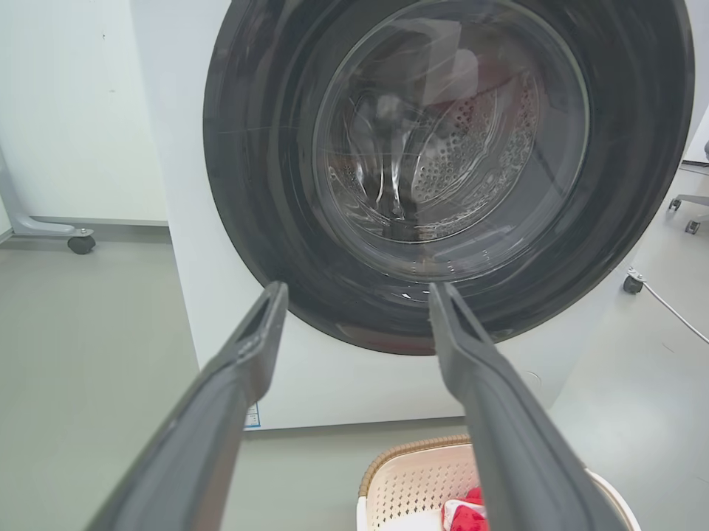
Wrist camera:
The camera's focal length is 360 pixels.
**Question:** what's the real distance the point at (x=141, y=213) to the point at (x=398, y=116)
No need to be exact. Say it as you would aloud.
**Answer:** Ninety centimetres

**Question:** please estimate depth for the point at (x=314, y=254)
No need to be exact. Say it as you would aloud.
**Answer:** Forty-three centimetres

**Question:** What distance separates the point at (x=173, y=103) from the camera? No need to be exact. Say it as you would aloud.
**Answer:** Thirty-four centimetres

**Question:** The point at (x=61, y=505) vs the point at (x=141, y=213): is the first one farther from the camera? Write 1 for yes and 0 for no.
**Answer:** 0

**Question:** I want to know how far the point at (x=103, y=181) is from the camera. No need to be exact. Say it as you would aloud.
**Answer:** Ninety-seven centimetres

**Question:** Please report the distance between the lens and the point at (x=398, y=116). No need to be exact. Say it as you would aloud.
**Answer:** Forty-one centimetres

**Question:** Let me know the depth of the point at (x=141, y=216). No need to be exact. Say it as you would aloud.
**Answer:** One hundred three centimetres

